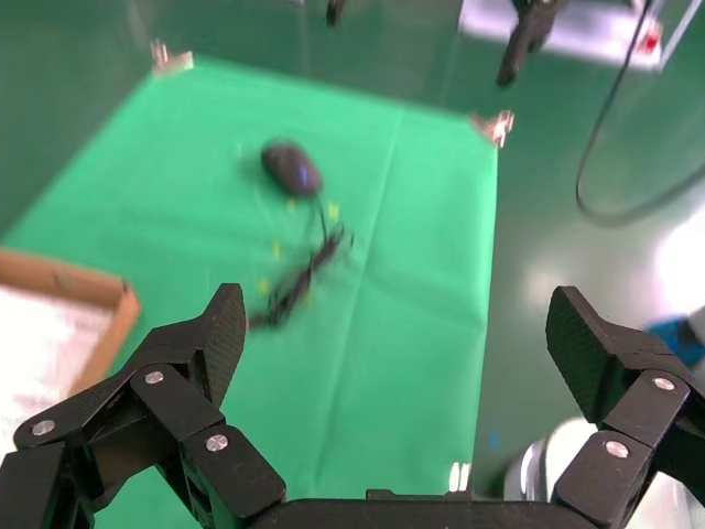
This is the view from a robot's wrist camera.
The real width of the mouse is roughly 5.3 centimetres.
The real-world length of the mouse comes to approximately 9.3 centimetres.
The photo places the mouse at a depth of 62.3 centimetres.
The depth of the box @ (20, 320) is 49.9 centimetres.
